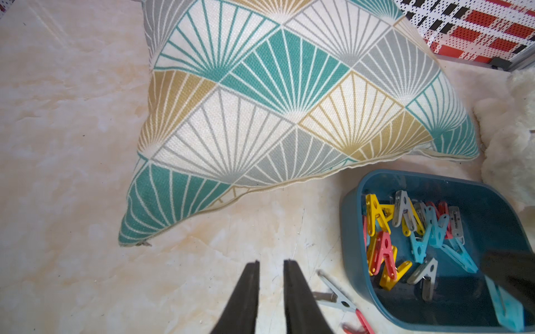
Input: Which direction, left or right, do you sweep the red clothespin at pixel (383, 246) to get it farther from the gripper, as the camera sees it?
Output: right
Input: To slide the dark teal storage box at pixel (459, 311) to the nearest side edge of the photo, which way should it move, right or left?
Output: right
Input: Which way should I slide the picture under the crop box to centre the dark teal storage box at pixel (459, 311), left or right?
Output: left
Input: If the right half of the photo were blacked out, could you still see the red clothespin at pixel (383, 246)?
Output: no
